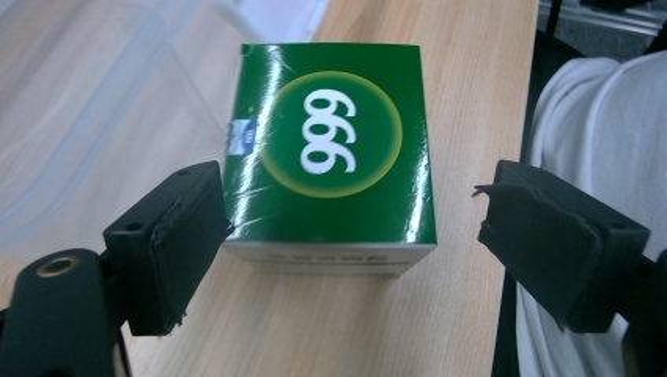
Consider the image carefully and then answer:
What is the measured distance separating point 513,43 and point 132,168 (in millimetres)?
266

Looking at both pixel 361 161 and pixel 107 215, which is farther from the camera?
pixel 107 215

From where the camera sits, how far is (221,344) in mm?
173

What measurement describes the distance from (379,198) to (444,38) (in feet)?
0.563

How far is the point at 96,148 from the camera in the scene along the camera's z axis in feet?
0.709

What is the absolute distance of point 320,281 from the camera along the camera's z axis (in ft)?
0.601

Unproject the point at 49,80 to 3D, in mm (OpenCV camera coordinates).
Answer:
(-198, -75, 236)

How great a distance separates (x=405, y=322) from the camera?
6.88 inches

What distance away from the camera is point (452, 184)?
20.1cm

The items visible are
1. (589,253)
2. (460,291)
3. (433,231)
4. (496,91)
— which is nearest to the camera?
(589,253)

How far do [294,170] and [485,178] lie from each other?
5.01 inches

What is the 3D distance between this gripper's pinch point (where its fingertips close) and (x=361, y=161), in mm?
22

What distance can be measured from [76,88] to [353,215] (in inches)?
9.02

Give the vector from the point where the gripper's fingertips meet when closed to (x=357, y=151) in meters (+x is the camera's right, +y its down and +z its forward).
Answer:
(0.004, -0.009, 0.022)

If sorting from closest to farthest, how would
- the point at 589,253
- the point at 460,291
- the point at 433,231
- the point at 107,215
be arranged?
the point at 589,253
the point at 433,231
the point at 460,291
the point at 107,215

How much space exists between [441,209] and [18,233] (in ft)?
0.806

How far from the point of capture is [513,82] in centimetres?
22.5

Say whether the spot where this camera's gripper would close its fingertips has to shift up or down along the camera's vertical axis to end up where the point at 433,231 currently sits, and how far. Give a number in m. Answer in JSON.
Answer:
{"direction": "down", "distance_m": 0.020}

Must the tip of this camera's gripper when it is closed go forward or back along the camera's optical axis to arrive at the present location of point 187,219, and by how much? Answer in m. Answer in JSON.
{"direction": "back", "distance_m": 0.029}

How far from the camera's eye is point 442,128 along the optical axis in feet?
0.703

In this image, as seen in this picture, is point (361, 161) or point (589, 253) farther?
point (361, 161)

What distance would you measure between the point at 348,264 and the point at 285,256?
0.030 metres

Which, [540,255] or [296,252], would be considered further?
[296,252]

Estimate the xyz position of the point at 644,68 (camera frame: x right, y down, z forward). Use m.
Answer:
(0.226, -0.088, 0.247)

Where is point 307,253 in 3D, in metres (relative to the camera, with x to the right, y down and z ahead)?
(-0.010, 0.025, 0.132)

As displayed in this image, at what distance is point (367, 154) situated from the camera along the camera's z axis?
0.425ft

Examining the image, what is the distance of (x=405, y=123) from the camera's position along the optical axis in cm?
13.4
